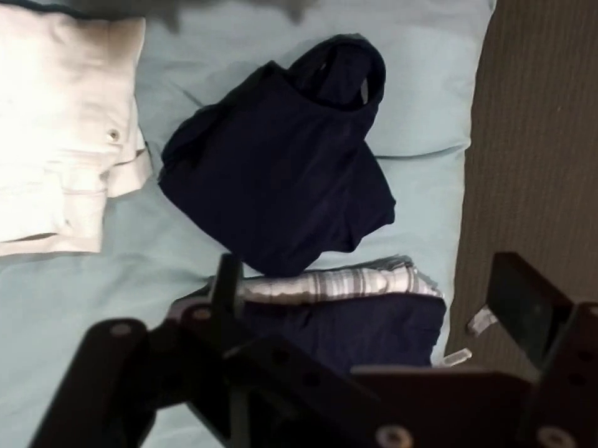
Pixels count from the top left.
- quick q: the point at (197,48) farther from cam than the point at (562,429)?
- yes
- Estimate the distance from the camera to the navy shirt at pixel (281,168).
- 41.7 centimeters
- So how far away from us is the point at (306,298) in this picture?
- 50.4 centimeters
- how far between the navy shirt at pixel (281,168) and the point at (30,395)
- 36.5 centimeters
- How far apart are the point at (345,278) and the point at (562,429) in real space, point to point?
- 45.2 centimeters
- What distance separates the point at (518,188) from the camera?
- 161.9 centimeters
- Could you check if the point at (345,278) is closer to the camera than 30 centimeters?
- no
